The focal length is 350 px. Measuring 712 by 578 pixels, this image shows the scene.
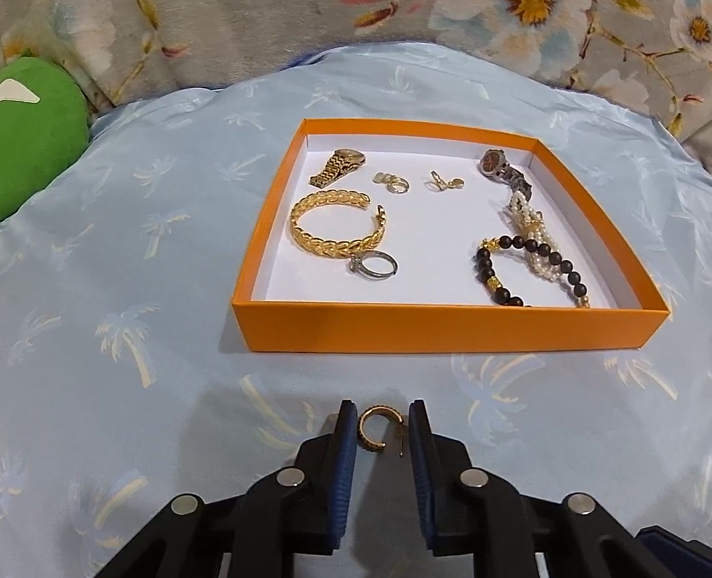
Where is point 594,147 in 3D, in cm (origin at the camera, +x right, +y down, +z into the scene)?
(26.6, -17.0, 31.2)

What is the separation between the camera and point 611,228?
0.588 ft

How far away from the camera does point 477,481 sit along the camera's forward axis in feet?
0.23

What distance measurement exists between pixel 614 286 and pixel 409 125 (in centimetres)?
19.9

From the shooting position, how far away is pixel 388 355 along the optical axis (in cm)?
14.7

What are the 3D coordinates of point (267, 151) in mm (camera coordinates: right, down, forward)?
(-76, -117, 277)

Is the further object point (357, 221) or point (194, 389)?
point (357, 221)

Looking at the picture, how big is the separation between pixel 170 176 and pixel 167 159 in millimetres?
32

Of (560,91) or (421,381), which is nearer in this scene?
(421,381)

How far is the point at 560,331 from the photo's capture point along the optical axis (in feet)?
0.45

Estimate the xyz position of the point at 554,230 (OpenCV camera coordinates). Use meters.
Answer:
(0.138, -0.044, 0.218)

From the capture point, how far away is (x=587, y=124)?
1.084 ft

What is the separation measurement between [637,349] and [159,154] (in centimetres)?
39.5

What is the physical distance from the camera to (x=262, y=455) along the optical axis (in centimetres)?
11.5

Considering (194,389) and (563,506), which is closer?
(563,506)

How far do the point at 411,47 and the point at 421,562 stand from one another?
0.49 metres

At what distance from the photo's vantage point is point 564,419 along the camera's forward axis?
12.3 cm

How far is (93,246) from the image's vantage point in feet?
0.66

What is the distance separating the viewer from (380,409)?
0.13 metres

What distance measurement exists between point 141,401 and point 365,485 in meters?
0.10

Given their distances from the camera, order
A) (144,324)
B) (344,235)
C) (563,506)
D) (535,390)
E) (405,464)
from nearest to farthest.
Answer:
1. (563,506)
2. (405,464)
3. (535,390)
4. (144,324)
5. (344,235)

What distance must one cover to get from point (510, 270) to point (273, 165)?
0.19 meters

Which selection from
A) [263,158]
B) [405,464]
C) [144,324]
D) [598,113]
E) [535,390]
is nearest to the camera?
[405,464]
